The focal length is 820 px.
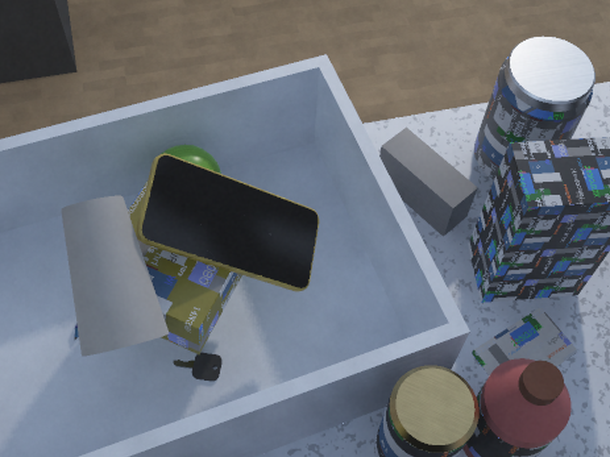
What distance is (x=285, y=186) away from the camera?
828 mm

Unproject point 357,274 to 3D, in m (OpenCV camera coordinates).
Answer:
(0.050, 0.044, 0.779)

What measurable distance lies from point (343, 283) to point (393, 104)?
136.6 centimetres

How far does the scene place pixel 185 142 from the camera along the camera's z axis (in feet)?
2.554

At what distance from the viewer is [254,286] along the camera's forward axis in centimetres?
77.0

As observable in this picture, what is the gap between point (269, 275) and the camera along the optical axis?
670 mm

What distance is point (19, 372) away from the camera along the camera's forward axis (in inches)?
28.39

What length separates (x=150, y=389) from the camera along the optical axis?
2.350ft

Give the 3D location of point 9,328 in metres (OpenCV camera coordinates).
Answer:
(-0.264, 0.090, 0.742)

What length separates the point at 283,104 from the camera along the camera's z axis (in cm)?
78.5

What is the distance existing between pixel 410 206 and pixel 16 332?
0.390 m

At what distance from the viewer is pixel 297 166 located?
841 mm

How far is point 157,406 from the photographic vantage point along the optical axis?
0.709 metres

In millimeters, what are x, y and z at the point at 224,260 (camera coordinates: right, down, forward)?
(-64, 25, 651)
